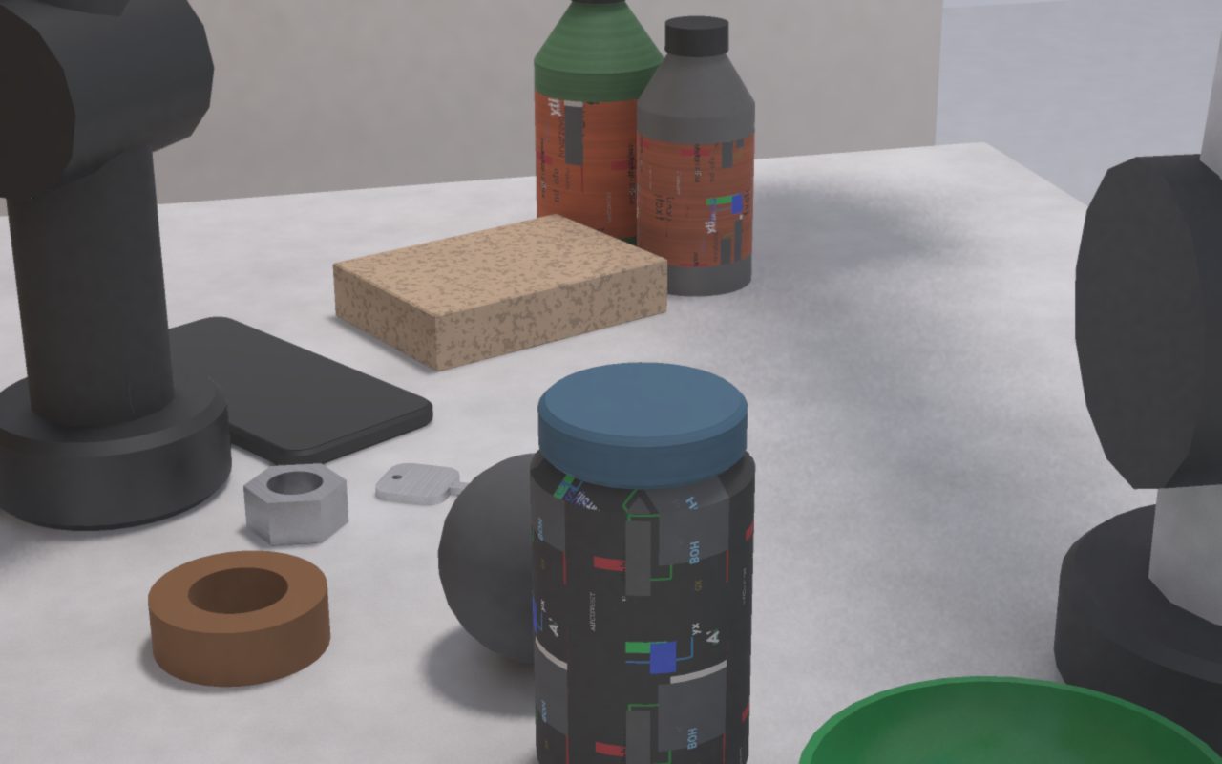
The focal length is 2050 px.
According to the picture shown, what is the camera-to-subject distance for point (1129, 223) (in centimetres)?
58.9

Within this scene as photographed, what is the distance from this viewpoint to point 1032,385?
870mm

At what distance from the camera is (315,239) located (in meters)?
1.06

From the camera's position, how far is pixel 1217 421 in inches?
21.75

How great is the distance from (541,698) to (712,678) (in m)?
0.05

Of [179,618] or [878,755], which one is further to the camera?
[179,618]

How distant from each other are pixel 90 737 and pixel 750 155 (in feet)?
1.54

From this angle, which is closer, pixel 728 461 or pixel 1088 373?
pixel 728 461

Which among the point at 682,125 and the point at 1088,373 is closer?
the point at 1088,373

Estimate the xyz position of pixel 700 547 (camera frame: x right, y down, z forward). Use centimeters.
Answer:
(2.4, 4.4, 54.1)

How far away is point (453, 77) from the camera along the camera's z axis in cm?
123.9

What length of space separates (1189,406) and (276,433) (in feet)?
1.25

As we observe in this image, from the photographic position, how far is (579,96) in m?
0.98

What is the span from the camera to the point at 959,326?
93.7 centimetres

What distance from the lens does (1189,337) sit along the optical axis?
55.3cm

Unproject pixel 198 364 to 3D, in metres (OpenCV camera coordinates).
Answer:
(-0.176, -0.008, 0.875)

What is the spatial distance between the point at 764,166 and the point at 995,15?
4518 millimetres
